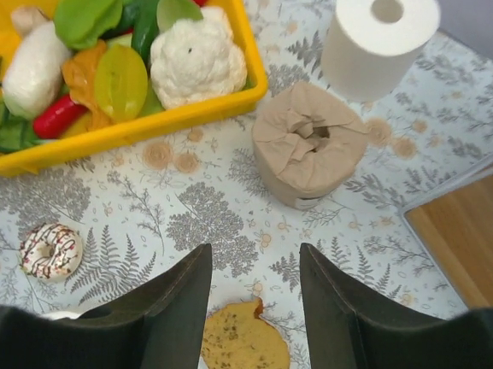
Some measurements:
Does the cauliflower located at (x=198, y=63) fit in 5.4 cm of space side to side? No.
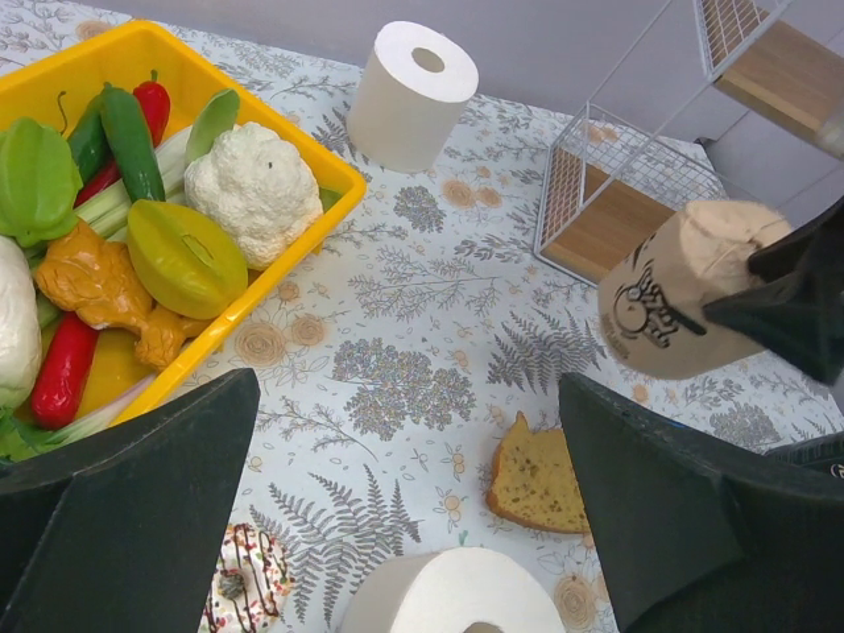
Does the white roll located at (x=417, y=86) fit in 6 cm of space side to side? No.
